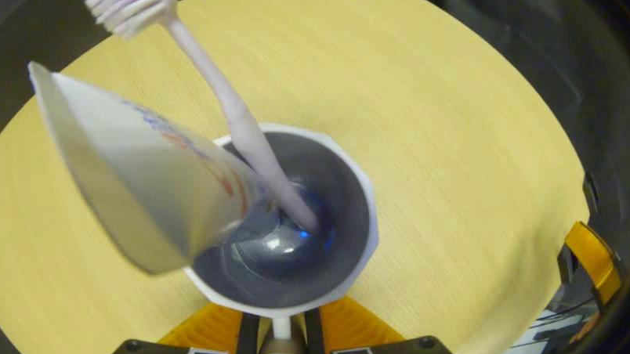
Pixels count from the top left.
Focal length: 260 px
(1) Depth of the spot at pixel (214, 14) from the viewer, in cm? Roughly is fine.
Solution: About 30 centimeters.
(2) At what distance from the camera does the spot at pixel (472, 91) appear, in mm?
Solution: 304 millimeters or so.
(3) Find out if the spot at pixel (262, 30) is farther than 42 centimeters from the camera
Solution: No.
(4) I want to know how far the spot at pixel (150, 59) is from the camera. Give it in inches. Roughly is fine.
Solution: Close to 11 inches.
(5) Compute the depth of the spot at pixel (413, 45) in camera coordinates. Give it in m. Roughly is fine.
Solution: It's about 0.32 meters away.
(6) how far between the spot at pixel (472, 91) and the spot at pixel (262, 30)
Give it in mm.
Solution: 329 millimeters
